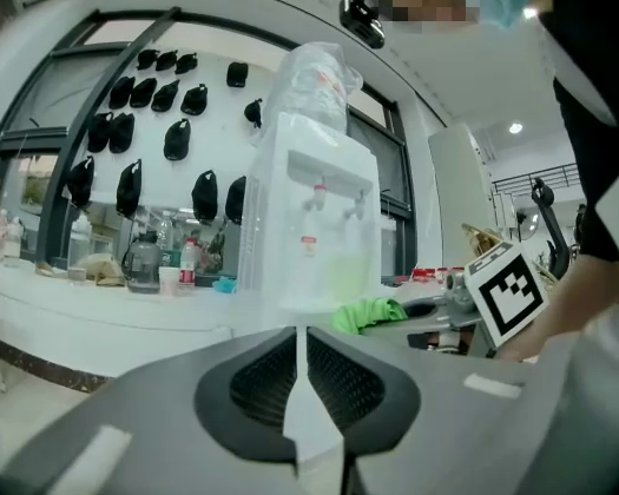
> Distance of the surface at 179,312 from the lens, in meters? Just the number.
0.464
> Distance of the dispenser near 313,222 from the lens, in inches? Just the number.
14.3
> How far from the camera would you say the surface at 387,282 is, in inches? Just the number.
55.1
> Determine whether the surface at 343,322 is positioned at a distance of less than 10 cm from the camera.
No
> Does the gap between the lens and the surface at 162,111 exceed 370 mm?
Yes
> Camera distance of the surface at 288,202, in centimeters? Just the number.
33.5
